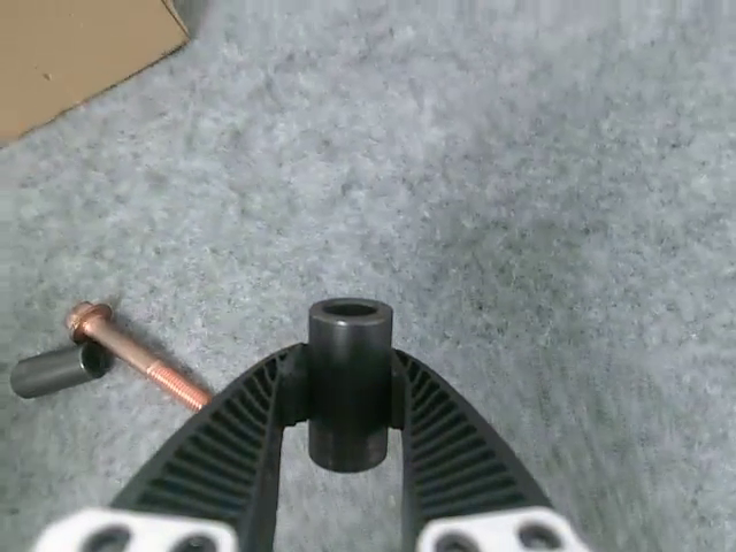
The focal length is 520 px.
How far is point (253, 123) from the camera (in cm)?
26.0
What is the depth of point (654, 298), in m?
0.217
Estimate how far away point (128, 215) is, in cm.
25.6
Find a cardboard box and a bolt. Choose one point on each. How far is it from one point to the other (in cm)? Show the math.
Cardboard box: at (64, 48), depth ≈ 24.0 cm
Bolt: at (87, 321), depth ≈ 23.0 cm
Gap in the image plane ≈ 12.7 cm
Depth gap = 24.0 - 23.0 = 1.0 cm
Total distance = √(gap in the image plane² + depth gap²) = √(12.7² + 1.0²) = 12.7 cm
